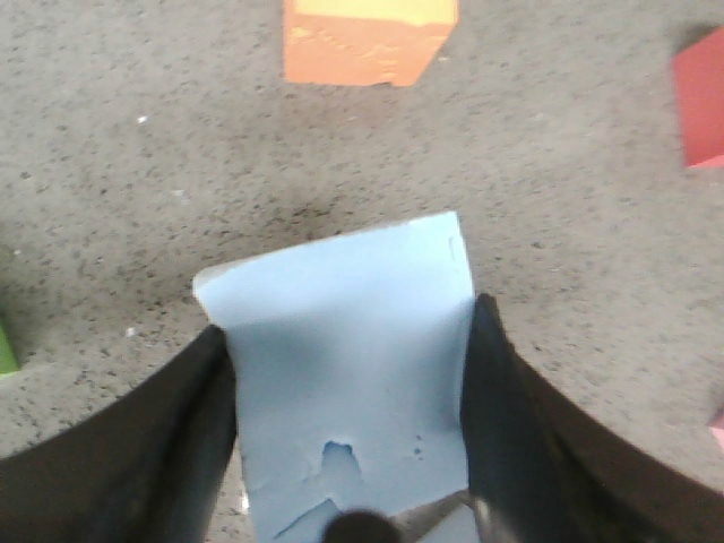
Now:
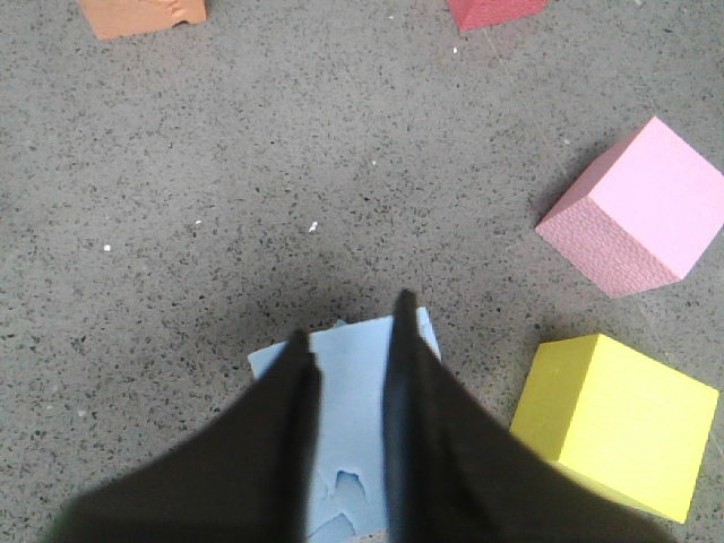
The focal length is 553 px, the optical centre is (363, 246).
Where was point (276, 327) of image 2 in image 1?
hidden
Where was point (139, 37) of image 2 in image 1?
[331, 89]
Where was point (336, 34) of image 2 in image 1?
[551, 137]
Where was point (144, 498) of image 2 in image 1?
on the gripper
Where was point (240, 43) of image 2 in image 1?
[442, 123]
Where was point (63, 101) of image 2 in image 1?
[231, 148]
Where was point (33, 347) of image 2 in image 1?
hidden
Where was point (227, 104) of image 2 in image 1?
[412, 196]
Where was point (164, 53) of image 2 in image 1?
[355, 116]
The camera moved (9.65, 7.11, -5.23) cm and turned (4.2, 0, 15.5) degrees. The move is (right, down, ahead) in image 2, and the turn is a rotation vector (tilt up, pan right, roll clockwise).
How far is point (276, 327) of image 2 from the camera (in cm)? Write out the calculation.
Same point in image 1: hidden, so can't triangulate
Depth ≈ 29.0 cm
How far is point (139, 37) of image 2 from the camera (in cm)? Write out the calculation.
Same point in image 1: (331, 89)
Lens distortion: small
Corrected for the turn = (331, 89) rotated by (-4.2, 0, -15.5) degrees = (297, 145)
Shift in x = 297 - 139 = 158 px
Pixels from centre = 297 - 363 = -66 px
Depth = (focal length × move right - pixels from centre × move ahead) / shift = (553 × 9.65 - (-66) × (-5.23)) / 158 = (5336.45 - 345.18) / 158 = 4991.27 / 158 = 31.6 cm
